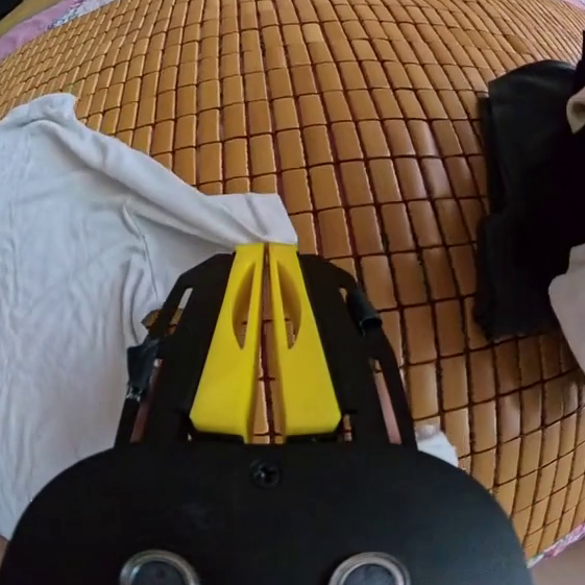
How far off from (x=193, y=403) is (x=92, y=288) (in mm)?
189

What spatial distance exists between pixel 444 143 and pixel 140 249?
9.97 inches

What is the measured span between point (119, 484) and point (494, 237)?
223 millimetres

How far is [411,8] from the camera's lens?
0.721 ft

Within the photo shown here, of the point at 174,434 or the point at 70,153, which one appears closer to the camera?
the point at 174,434

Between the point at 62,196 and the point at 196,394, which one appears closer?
the point at 196,394

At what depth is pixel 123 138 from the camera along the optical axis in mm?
216

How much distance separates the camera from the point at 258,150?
204mm

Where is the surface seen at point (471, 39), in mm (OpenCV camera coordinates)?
(213, -270, 212)

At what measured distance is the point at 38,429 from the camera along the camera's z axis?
0.181 metres

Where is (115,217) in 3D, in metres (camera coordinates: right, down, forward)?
(-0.143, -0.057, 0.202)

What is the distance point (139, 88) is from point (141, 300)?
22.1cm

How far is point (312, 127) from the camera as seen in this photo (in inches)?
7.99

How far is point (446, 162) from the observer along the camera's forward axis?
19.6 centimetres

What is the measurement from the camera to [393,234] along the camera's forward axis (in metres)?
0.189

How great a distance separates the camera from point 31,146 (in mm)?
213

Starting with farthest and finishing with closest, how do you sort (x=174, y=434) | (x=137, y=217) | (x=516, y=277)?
(x=137, y=217) → (x=516, y=277) → (x=174, y=434)

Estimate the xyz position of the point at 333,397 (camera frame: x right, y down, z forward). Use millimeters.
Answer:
(10, 25, 67)

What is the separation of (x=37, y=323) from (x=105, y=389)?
0.301 ft

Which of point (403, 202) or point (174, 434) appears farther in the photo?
point (403, 202)

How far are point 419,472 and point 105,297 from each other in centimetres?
22.2

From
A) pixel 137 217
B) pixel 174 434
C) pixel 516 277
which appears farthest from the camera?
pixel 137 217

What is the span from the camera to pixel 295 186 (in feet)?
0.652
